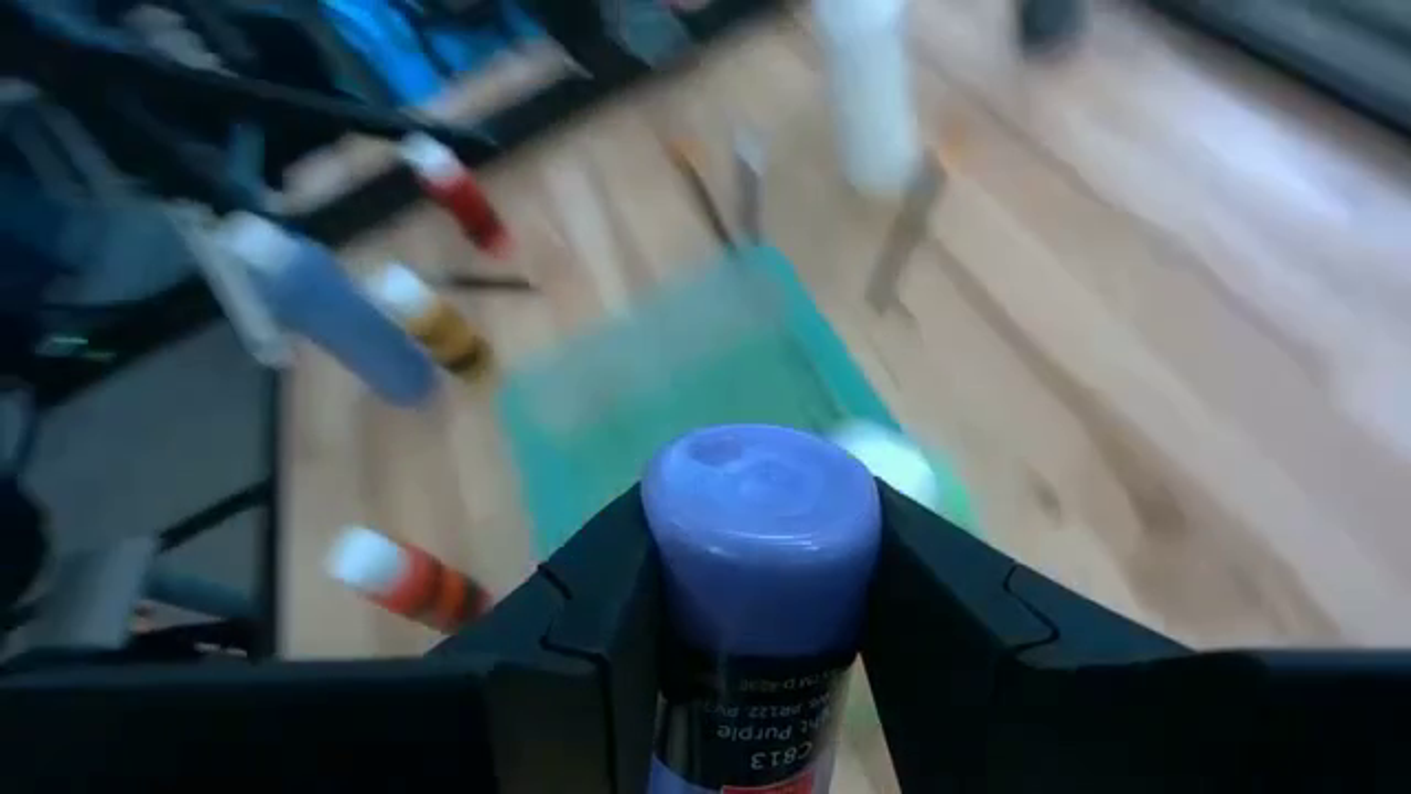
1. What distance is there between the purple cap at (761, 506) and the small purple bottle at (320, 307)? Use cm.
~44.5 centimetres.
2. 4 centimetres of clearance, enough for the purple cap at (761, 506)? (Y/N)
Y.
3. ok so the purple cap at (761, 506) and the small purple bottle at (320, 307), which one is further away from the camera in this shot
The small purple bottle.
